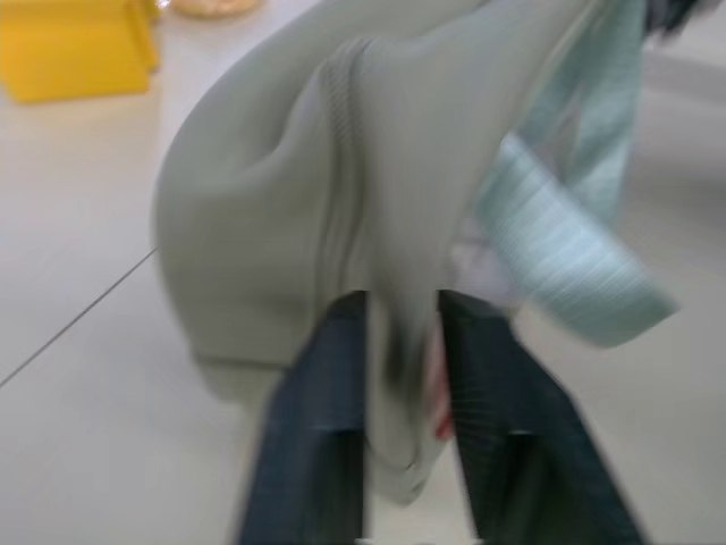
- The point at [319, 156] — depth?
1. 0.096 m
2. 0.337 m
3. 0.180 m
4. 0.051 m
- 1. 0.096 m
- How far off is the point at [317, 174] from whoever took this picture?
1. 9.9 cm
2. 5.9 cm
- 1. 9.9 cm
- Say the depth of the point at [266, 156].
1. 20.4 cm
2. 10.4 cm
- 2. 10.4 cm
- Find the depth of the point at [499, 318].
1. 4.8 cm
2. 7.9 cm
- 2. 7.9 cm
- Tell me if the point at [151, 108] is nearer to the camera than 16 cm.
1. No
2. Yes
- 1. No
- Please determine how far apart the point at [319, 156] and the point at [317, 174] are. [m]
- 0.004 m
